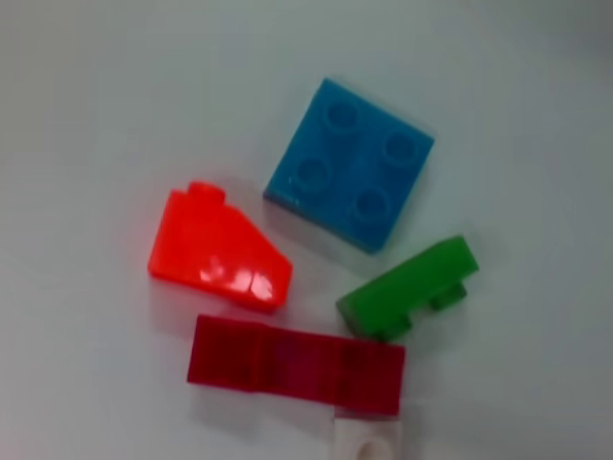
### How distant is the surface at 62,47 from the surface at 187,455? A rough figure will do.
about 102 mm

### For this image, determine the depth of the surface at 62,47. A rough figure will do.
about 190 mm

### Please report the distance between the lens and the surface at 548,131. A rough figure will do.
about 207 mm

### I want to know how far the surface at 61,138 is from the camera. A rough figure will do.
about 187 mm

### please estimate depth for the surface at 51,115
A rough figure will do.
about 188 mm

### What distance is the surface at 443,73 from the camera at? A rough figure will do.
about 205 mm

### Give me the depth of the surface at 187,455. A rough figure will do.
about 182 mm

